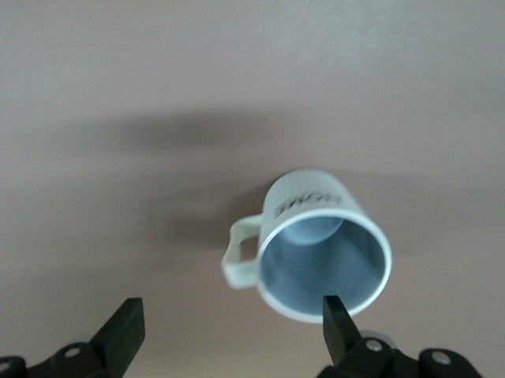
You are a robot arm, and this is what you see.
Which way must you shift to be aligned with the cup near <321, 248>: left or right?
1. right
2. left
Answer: 1
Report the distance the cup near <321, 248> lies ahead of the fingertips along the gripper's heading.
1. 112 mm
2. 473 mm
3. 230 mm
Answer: 1
